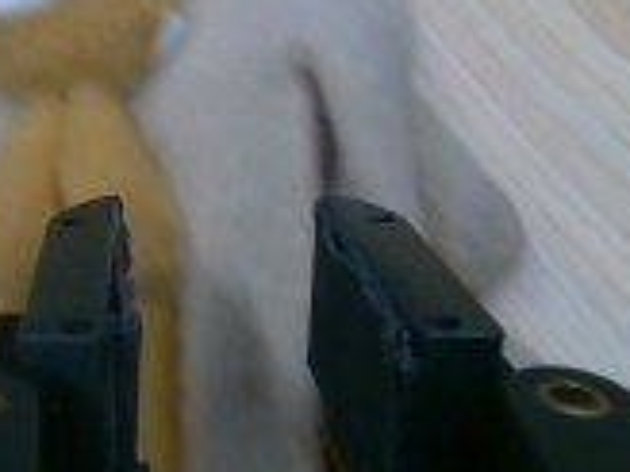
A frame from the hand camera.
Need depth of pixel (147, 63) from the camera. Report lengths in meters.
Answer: approximately 0.133 meters
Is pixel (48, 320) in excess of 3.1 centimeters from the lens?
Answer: yes
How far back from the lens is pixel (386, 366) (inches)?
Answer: approximately 3.1 inches
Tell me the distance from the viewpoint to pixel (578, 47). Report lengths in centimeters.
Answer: approximately 18.5 centimeters
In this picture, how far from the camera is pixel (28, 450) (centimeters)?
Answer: approximately 5.9 centimeters
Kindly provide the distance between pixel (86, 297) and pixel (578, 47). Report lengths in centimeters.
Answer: approximately 13.9 centimeters
